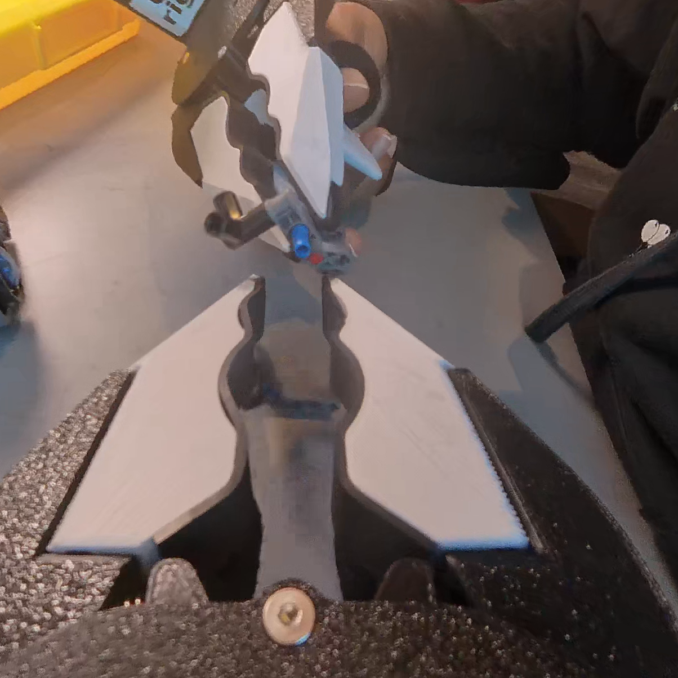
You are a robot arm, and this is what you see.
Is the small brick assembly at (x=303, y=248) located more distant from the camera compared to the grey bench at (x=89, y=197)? No.
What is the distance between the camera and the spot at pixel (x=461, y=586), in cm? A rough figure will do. Close to 6 centimeters.
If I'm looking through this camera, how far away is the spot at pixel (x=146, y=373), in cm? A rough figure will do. It's 9 centimeters away.
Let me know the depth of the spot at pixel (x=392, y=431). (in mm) The depth is 83 millimeters.
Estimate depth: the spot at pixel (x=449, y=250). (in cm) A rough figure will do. Estimated at 30 centimeters.
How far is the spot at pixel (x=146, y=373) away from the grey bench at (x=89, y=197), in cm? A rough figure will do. It's about 18 centimeters.
